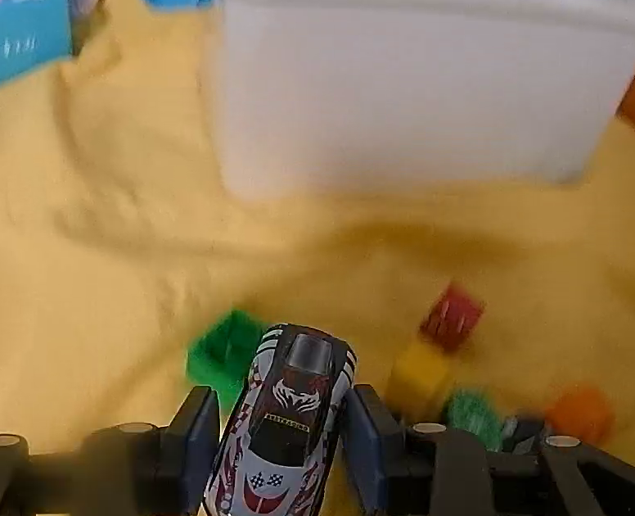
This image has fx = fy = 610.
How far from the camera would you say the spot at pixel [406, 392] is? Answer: 233 mm.
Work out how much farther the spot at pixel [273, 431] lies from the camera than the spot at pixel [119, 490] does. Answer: 49 mm.
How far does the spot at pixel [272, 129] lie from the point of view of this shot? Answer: 292 mm.
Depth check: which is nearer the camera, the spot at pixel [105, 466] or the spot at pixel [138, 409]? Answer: The spot at pixel [105, 466].
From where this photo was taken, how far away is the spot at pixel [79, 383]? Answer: 224 mm.
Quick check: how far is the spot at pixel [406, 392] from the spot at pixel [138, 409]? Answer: 104 mm.
